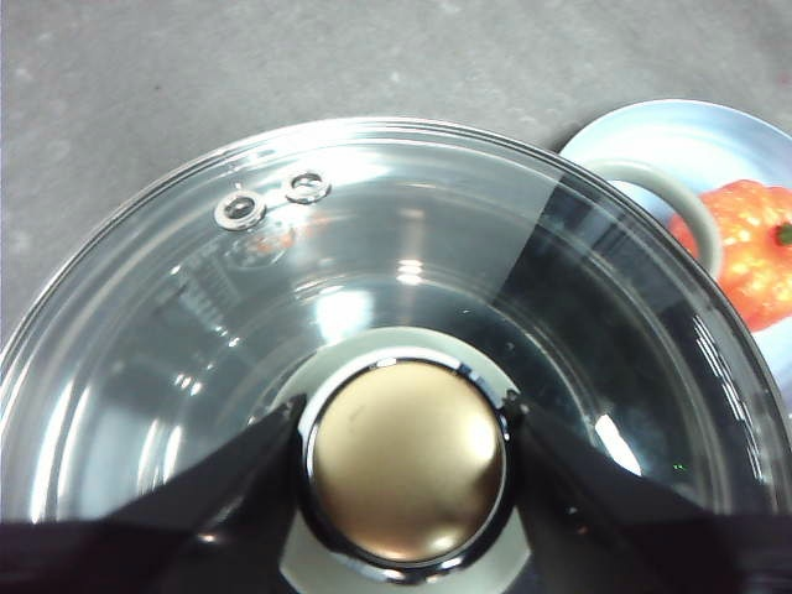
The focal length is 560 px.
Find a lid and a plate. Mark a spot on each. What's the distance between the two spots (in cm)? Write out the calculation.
Lid: at (298, 240), depth ≈ 20.1 cm
Plate: at (710, 145), depth ≈ 37.7 cm
Offset across the image ≈ 25.5 cm
Depth offset = 37.7 − 20.1 = 17.6 cm
Distance = √(offset across the image² + depth offset²) = √(25.5² + 17.6²) = 31.0 cm
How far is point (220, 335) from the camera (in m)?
0.206
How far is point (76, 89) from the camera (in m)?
0.373
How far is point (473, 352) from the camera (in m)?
0.139
